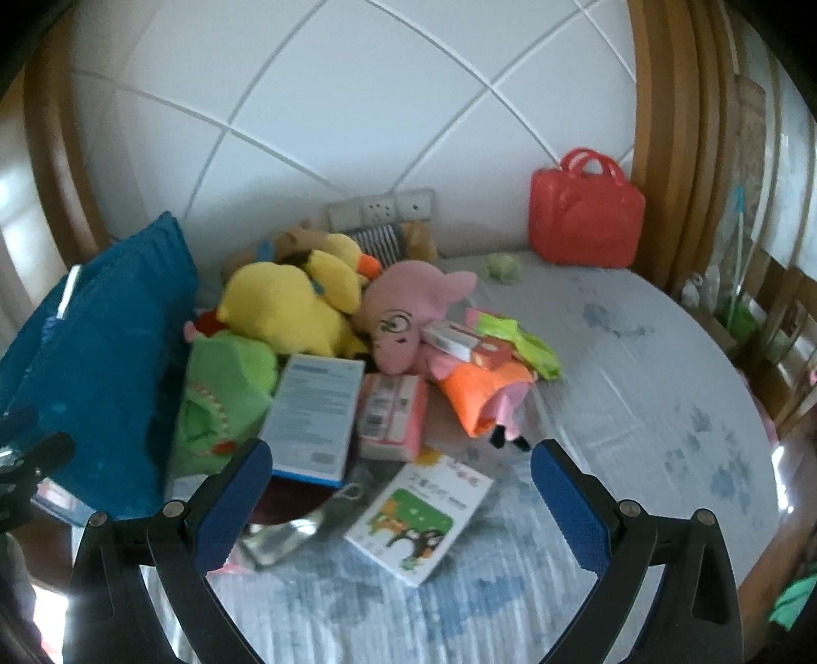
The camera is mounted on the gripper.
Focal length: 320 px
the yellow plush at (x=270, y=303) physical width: 3.8 in
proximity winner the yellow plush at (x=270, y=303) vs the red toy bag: the yellow plush
